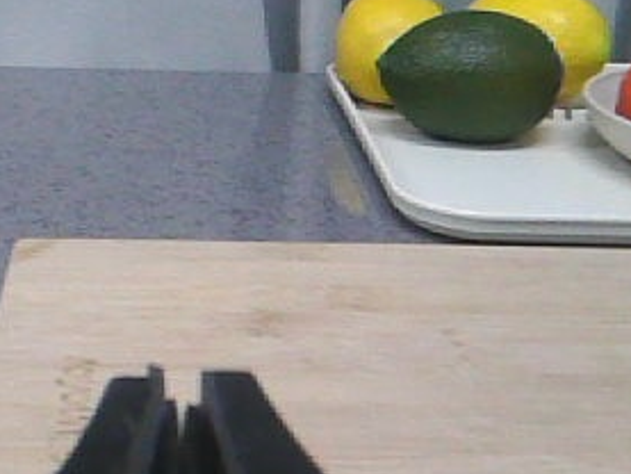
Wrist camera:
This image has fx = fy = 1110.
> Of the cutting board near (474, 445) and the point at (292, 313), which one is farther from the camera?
the point at (292, 313)
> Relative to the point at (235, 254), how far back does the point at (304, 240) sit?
2.5 inches
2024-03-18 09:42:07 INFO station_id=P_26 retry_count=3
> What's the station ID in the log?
The station ID is P_26.
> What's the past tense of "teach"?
Taught
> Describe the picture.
Dark gripper fingers are in front of a pale wooden board on a speckled grey counter, with a dark green fruit and two yellow fruits on a white tray behind it.
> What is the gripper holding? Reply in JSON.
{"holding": null}
